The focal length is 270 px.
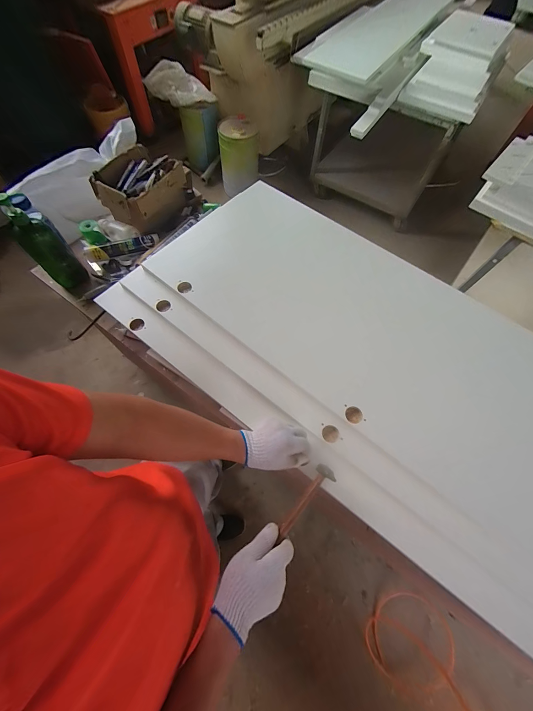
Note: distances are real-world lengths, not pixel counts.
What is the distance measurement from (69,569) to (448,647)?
1634 millimetres

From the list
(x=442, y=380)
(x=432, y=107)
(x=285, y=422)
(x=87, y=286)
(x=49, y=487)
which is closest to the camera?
(x=49, y=487)

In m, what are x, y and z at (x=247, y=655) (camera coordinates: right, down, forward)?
(-0.082, 1.257, 1.149)

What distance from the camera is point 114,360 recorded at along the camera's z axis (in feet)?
5.55

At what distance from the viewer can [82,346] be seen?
1.78m

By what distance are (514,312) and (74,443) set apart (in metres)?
2.33

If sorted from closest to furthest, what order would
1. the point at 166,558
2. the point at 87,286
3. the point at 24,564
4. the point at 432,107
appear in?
the point at 24,564
the point at 166,558
the point at 87,286
the point at 432,107

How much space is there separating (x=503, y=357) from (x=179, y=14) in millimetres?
2826

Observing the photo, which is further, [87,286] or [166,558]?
[87,286]

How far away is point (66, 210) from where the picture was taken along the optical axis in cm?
102.1

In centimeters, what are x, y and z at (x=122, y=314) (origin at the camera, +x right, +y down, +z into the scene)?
(-38.1, -10.8, 72.5)

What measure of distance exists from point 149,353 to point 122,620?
0.59m

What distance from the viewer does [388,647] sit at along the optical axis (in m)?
1.20

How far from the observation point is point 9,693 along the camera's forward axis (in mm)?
162

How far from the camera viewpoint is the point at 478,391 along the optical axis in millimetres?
736

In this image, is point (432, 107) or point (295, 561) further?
point (432, 107)

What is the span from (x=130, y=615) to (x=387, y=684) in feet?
4.92

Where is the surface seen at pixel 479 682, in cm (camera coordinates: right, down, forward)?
(92.4, 142.0, 119.1)

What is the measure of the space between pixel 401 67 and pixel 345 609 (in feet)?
9.68

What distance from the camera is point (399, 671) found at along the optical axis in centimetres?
114.1

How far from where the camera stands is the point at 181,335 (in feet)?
2.31

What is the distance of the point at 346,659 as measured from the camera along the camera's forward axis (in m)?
1.13

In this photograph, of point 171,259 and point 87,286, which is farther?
point 87,286
